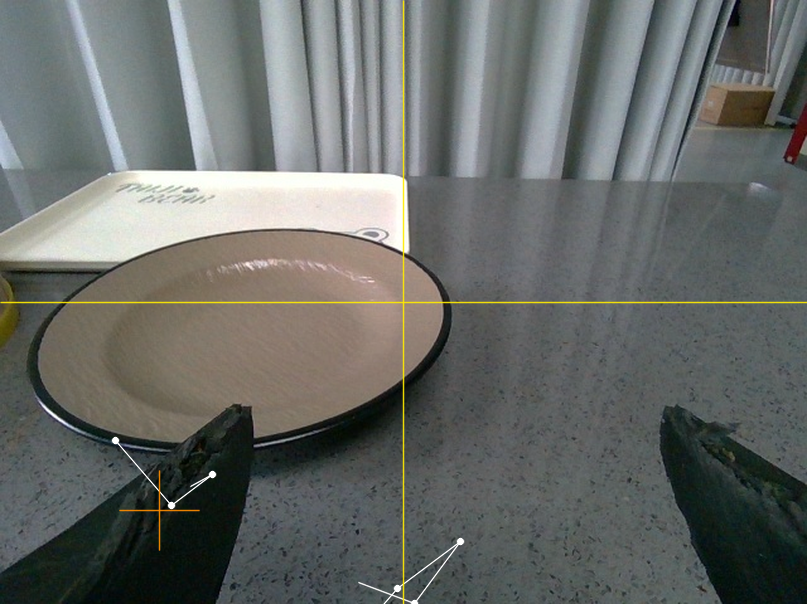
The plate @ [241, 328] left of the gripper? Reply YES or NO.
YES.

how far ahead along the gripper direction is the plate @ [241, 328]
19.6 centimetres.

